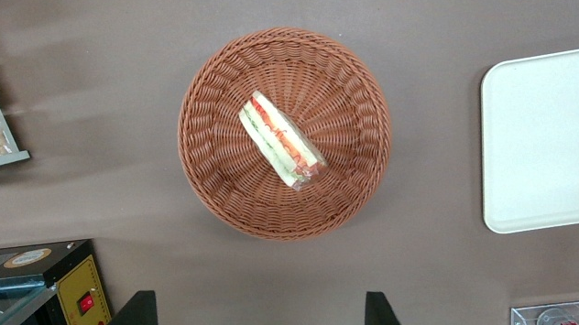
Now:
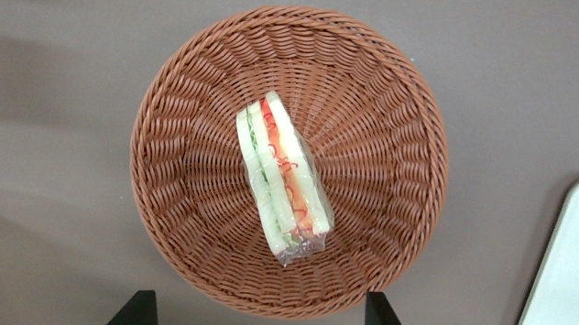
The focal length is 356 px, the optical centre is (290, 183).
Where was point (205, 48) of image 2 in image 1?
[205, 80]
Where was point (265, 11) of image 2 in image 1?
[233, 43]
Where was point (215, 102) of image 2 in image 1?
[222, 111]
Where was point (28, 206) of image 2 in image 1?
[126, 224]
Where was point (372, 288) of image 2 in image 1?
[365, 196]
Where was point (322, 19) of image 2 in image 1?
[270, 35]
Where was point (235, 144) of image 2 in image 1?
[244, 133]
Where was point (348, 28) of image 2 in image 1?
[288, 34]
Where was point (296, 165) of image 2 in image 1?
[285, 131]
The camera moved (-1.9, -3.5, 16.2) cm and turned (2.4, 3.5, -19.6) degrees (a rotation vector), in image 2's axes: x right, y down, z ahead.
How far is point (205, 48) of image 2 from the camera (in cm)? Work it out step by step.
Same point in image 1: (205, 80)
Lens distortion: small
Corrected for the turn = (205, 80) rotated by (-2.4, -3.5, 19.6) degrees = (221, 68)
Parallax in y = 68 - 48 = 20 px
Pixels from centre = 68 - 183 = -115 px
Depth = (focal length * move down - pixels from centre * move ahead) / parallax = (356 * (-3.5) - (-115) * 16.2) / 20 = (-1246 - (-1863)) / 20 = 617 / 20 = 30.9 cm
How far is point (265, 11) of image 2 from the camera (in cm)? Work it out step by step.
Same point in image 1: (233, 43)
Lens distortion: small
Corrected for the turn = (233, 43) rotated by (-2.4, -3.5, 19.6) degrees = (260, 44)
Parallax in y = 44 - 11 = 33 px
Pixels from centre = 44 - 183 = -139 px
Depth = (focal length * move down - pixels from centre * move ahead) / parallax = (356 * (-3.5) - (-139) * 16.2) / 33 = (-1246 - (-2251.8)) / 33 = 1005.8 / 33 = 30.5 cm
